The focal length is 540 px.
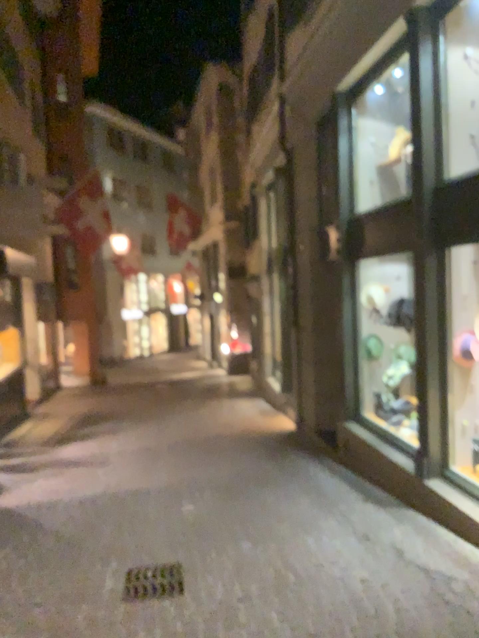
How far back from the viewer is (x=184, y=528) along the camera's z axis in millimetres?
4355

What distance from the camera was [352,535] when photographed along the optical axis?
4008 millimetres

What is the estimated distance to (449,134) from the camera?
14.5 ft

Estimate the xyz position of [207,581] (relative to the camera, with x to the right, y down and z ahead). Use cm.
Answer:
(-20, 171, 345)

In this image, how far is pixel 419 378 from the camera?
4594mm

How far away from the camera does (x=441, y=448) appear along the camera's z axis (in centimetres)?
451

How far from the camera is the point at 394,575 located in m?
3.35

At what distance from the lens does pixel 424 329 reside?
449cm

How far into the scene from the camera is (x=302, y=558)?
368 cm

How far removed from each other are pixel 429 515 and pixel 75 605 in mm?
2712

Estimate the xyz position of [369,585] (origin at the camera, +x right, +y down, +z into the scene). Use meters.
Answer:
(0.78, 1.64, 3.24)

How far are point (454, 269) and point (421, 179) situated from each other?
771mm

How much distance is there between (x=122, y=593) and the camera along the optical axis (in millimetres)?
3361

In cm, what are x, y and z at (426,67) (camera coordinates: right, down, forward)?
(152, -198, 439)
